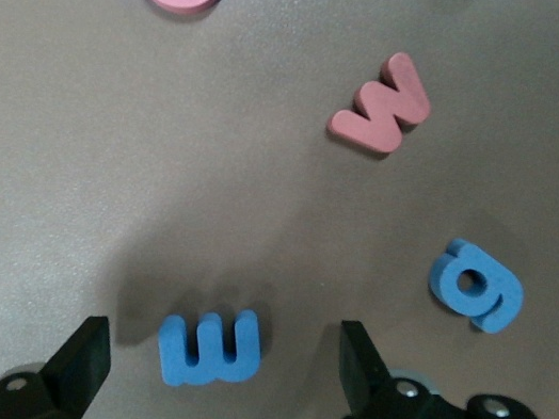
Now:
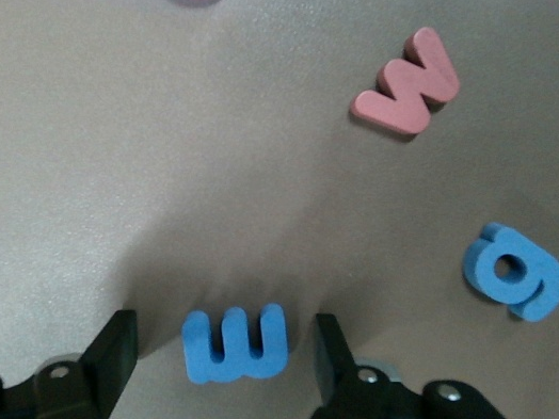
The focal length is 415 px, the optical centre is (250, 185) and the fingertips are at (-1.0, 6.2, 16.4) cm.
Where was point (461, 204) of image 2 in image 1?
[429, 220]
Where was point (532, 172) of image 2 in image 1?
[496, 192]
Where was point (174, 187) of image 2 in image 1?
[156, 194]
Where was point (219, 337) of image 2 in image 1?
[194, 342]
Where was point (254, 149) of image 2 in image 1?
[234, 161]
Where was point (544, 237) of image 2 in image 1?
[504, 254]
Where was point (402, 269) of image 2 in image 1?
[372, 280]
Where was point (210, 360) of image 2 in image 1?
[185, 364]
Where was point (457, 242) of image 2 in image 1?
[423, 256]
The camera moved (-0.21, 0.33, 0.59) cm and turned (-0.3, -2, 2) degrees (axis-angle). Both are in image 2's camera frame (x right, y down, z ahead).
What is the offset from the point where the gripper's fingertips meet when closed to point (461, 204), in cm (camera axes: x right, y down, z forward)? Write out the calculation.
Same point in image 1: (429, 220)
Lens distortion: small
Without the rotation = (429, 220) rotated by (0.3, 2, -2) degrees = (447, 212)
Parallax in x = 447 - 461 = -14 px
Pixels from centre = 447 - 250 = 197 px
Depth = (focal length * move right - pixels from centre * move ahead) / parallax = (415 * (-0.21) - 197 * 0.59) / (-14) = (-87.15 - 116.23) / (-14) = -203.38 / (-14) = 14.5 cm
Right of the camera = (x - centre x) * depth / focal length = (461 - 250) * 14.5 / 415 = 7.4 cm
Down from the camera = (y - centre y) * depth / focal length = (204 - 185) * 14.5 / 415 = 0.7 cm
From the fingertips = (right, down, depth) - fingertips = (7.4, 0.7, 14.5) - (-1.0, 6.2, 16.4) = (8.4, -5.5, -1.9) cm
Between the fingers? no
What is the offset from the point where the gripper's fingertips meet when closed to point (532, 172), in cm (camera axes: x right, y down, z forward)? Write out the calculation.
Same point in image 1: (496, 192)
Lens distortion: small
Without the rotation = (496, 192) rotated by (0.3, 2, -2) degrees = (516, 181)
Parallax in x = 516 - 532 = -16 px
Pixels from centre = 516 - 250 = 266 px
Depth = (focal length * move right - pixels from centre * move ahead) / parallax = (415 * (-0.21) - 266 * 0.59) / (-16) = (-87.15 - 156.94) / (-16) = -244.09 / (-16) = 15.3 cm
Right of the camera ~ 10.6 cm
Down from the camera ~ -0.5 cm
From the fingertips = (right, down, depth) - fingertips = (10.6, -0.5, 15.3) - (-1.0, 6.2, 16.4) = (11.6, -6.7, -1.1) cm
Between the fingers? no
